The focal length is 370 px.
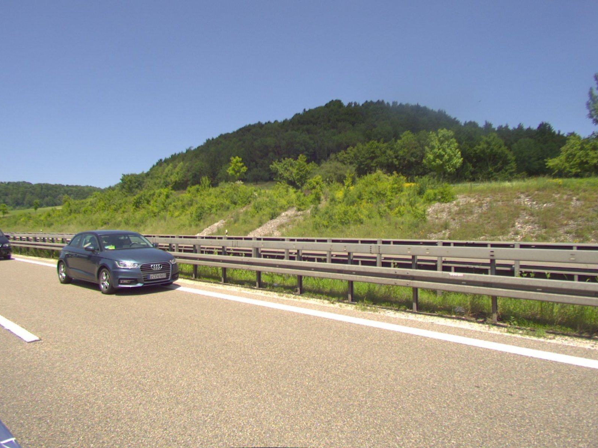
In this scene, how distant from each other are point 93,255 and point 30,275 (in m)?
4.90

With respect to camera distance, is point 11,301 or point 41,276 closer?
point 11,301

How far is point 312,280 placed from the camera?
9344mm

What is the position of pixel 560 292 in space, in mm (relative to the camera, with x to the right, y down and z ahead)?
(3602, 917, 5435)

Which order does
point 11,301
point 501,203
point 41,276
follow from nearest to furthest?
1. point 11,301
2. point 41,276
3. point 501,203

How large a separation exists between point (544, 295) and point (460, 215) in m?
27.4

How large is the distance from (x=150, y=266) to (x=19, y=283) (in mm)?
4272

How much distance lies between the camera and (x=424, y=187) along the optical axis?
37.0 metres

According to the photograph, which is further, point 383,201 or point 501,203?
point 383,201

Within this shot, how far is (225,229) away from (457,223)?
26066 millimetres

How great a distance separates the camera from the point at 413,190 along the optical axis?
36.5 m

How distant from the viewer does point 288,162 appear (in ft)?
238

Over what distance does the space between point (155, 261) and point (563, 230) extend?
86.1 feet

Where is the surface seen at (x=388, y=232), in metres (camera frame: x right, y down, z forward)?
(7.48, 0.66, 31.96)

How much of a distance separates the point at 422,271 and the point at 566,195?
2904 cm

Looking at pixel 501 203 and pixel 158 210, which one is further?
pixel 158 210

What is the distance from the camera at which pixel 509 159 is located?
74.2 m

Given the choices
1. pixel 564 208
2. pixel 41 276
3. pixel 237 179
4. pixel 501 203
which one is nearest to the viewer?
pixel 41 276

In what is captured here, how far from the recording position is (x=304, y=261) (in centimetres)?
993

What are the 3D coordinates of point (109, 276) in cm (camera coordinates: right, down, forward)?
(-421, 112, 800)

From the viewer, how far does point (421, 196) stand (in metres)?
36.8

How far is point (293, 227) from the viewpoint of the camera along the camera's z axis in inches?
1552

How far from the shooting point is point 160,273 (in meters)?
8.72
